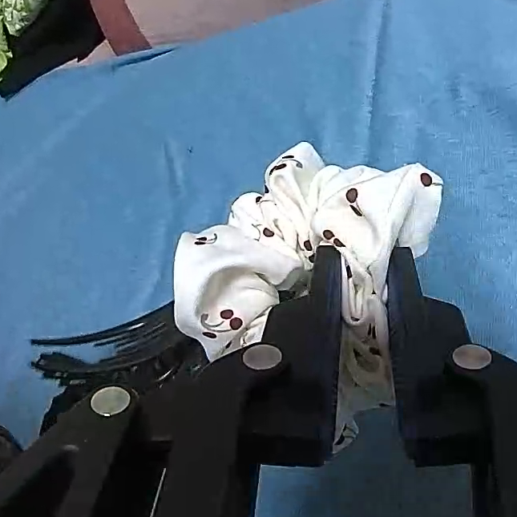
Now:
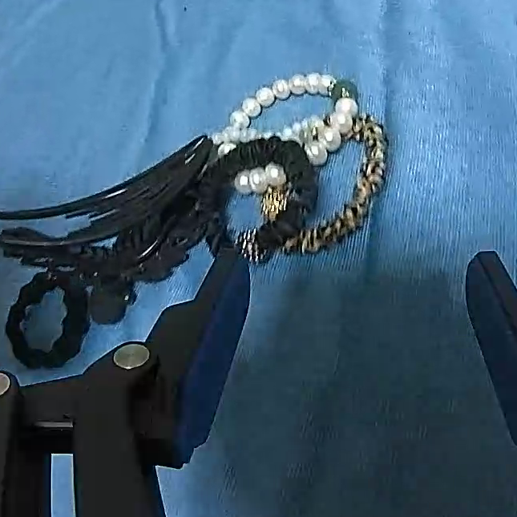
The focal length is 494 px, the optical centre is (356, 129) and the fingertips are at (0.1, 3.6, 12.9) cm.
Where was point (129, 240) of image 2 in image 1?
[150, 367]
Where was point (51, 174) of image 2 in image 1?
[76, 297]
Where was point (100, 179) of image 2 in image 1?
[121, 311]
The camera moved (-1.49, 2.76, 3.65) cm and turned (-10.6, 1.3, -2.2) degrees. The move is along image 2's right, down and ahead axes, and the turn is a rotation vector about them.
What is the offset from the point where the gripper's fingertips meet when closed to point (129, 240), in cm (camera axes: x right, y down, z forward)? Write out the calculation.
Match in image 1: (150, 367)
Lens distortion: too large to triangulate
Estimated depth ≈ 19.9 cm
Right of the camera ≈ -10.1 cm
Down from the camera ≈ 4.9 cm
Offset = (right, down, depth) - fingertips = (-10.1, 4.9, 19.9) - (0.1, 3.6, 12.9) = (-10.2, 1.3, 7.0) cm
Is that point where the fingertips would close? no
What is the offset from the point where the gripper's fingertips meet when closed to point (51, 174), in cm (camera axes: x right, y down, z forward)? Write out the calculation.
Match in image 1: (76, 297)
Lens distortion: too large to triangulate
Estimated depth ≈ 26.8 cm
Right of the camera ≈ -19.2 cm
Down from the camera ≈ 2.8 cm
Offset = (right, down, depth) - fingertips = (-19.2, 2.8, 26.8) - (0.1, 3.6, 12.9) = (-19.3, -0.8, 13.9) cm
Is that point where the fingertips would close? no
